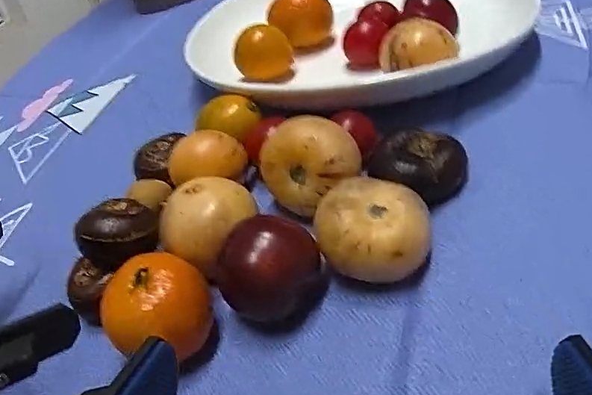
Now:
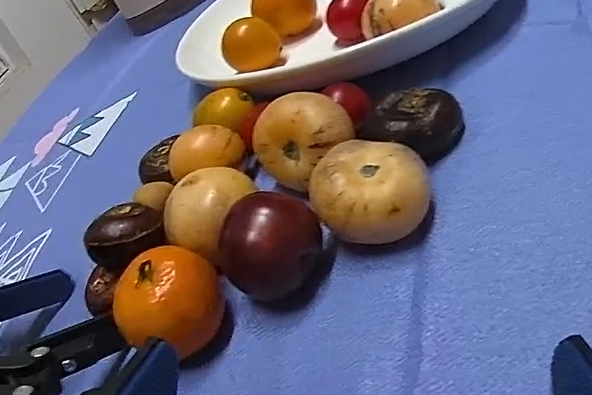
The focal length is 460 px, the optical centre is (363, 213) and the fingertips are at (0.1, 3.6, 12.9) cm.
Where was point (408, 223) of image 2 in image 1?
[407, 267]
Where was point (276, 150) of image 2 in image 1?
[283, 172]
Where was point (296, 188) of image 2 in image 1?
[297, 212]
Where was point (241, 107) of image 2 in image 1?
[248, 118]
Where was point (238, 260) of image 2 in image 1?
[237, 280]
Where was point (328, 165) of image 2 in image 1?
[338, 199]
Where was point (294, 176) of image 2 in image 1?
[296, 199]
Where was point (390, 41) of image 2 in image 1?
[408, 79]
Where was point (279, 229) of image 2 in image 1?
[282, 256]
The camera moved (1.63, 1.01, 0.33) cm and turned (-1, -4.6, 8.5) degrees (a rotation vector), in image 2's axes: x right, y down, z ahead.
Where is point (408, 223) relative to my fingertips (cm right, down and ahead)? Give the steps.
Match in image 1: (407, 267)
Lens distortion: small
With the camera's turn undone = (407, 267) rotated by (1, 4.6, -8.5) degrees = (451, 250)
Disparity in x = 451 - 408 = 43 px
Pixels from centre = 451 - 363 = 88 px
Depth = (focal length × move right - pixels from centre × move ahead) / disparity = (460 × 1.63 - 88 × 0.33) / 43 = (749.8 - 29.04) / 43 = 720.76 / 43 = 16.8 cm
Right of the camera = (x - centre x) × depth / focal length = (408 - 363) × 16.8 / 460 = 1.6 cm
Down from the camera = (y - centre y) × depth / focal length = (223 - 213) × 16.8 / 460 = 0.4 cm
Offset = (right, down, depth) - fingertips = (1.6, 0.4, 16.8) - (0.1, 3.6, 12.9) = (1.5, -3.2, 3.9) cm
Would closing now pinch that exact spot? no
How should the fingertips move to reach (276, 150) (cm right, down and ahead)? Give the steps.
Match in image 1: (283, 172)
Lens distortion: small
With the camera's turn undone = (283, 172) rotated by (1, 4.6, -8.5) degrees = (315, 174)
Disparity in x = 315 - 276 = 39 px
Pixels from centre = 315 - 363 = -48 px
Depth = (focal length × move right - pixels from centre × move ahead) / disparity = (460 × 1.63 - (-48) × 0.33) / 39 = (749.8 - (-15.84)) / 39 = 765.64 / 39 = 19.6 cm
Right of the camera = (x - centre x) × depth / focal length = (276 - 363) × 19.6 / 460 = -3.7 cm
Down from the camera = (y - centre y) × depth / focal length = (150 - 213) × 19.6 / 460 = -2.7 cm
Offset = (right, down, depth) - fingertips = (-3.7, -2.7, 19.6) - (0.1, 3.6, 12.9) = (-3.8, -6.3, 6.7) cm
Would closing now pinch that exact spot? no
